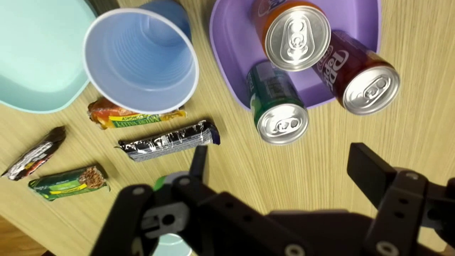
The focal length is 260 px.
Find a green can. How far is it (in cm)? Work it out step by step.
Position in the image: (277, 103)
Opposite edges: (253, 114), (296, 91)
Span in pixels = sqrt((296 - 253)^2 + (114 - 91)^2) = 49 px
Actual span: about 5.0 cm
Depth = focal length * actual span / span in pixels = 260 * 5.0 / 49 = 26.5 cm
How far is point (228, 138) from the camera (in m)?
0.415
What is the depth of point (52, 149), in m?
0.382
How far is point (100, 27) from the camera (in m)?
0.197
